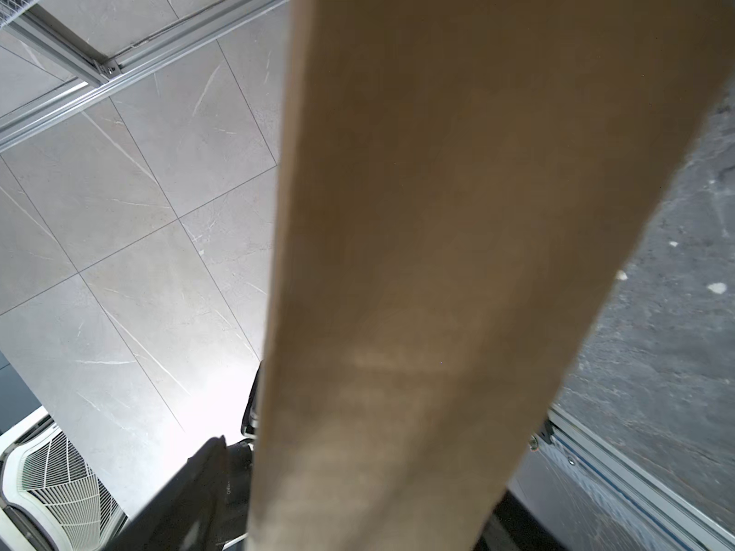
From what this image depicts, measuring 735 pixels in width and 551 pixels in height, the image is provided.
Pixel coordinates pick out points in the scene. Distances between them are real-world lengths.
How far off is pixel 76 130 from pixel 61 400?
57.7 centimetres

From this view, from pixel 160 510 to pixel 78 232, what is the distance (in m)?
0.817

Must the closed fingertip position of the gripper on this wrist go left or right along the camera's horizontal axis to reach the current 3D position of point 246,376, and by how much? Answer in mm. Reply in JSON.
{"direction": "left", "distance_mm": 293}

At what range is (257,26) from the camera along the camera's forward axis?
63.3 centimetres

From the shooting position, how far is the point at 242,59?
25.05 inches

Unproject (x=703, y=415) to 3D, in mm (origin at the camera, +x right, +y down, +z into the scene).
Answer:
(218, 86, 226)

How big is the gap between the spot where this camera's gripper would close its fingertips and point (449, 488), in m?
0.047

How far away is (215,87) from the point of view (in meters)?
0.632

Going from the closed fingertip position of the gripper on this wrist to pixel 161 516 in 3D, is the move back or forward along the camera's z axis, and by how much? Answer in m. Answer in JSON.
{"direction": "back", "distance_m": 0.036}

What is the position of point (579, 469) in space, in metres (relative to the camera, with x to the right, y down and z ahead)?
(0.261, 0.226, 0.412)

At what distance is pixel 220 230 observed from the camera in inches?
26.69

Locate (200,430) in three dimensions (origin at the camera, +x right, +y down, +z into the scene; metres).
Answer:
(-0.424, 0.365, 0.735)

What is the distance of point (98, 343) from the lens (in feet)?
2.142

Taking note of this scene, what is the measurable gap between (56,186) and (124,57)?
0.954ft

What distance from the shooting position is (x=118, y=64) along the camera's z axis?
563mm

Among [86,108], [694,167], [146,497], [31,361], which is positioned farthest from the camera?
[146,497]

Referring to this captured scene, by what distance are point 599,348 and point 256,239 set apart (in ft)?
2.078

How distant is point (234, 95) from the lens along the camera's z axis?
643mm

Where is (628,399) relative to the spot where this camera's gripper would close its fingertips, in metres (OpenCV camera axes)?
(0.227, 0.046, 0.188)

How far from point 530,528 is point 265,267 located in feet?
2.323

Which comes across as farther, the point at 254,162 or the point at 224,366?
the point at 224,366

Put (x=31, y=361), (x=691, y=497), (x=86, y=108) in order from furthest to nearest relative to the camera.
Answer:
1. (x=31, y=361)
2. (x=86, y=108)
3. (x=691, y=497)

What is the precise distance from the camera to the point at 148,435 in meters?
0.711

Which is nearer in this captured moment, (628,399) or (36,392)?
(628,399)

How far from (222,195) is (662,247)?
70.4cm

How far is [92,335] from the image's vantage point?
2.125 feet
